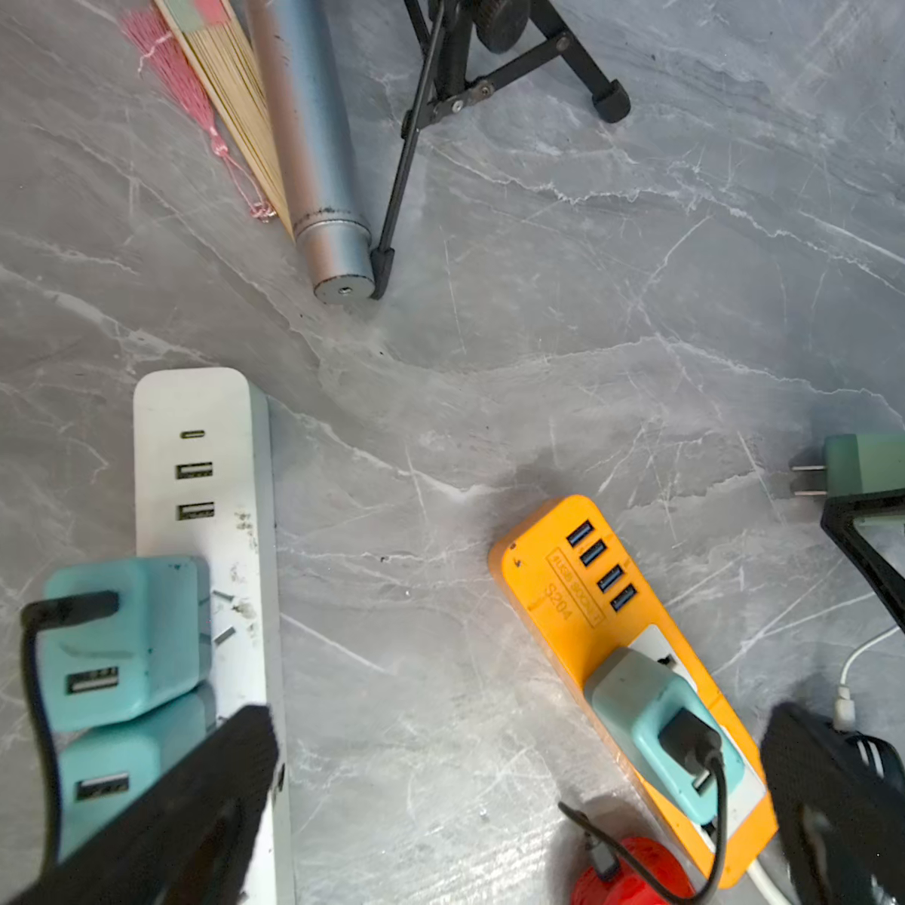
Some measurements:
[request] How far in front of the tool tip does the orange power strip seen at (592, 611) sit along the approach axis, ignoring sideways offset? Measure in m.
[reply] The orange power strip seen at (592, 611) is 0.096 m ahead.
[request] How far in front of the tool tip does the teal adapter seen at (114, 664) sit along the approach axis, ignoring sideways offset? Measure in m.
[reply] The teal adapter seen at (114, 664) is 0.034 m ahead.
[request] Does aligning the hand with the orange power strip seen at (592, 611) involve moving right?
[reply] Yes
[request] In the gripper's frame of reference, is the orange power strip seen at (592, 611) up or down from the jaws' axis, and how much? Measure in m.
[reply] The TCP, moving up or down in gripper coordinates to center on the orange power strip seen at (592, 611), needs to go 0.064 m down.
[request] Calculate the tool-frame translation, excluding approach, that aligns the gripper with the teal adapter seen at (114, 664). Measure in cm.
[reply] To line the gripper up with the teal adapter seen at (114, 664) in its own frame, it should move 11.0 cm left and 2.3 cm down.
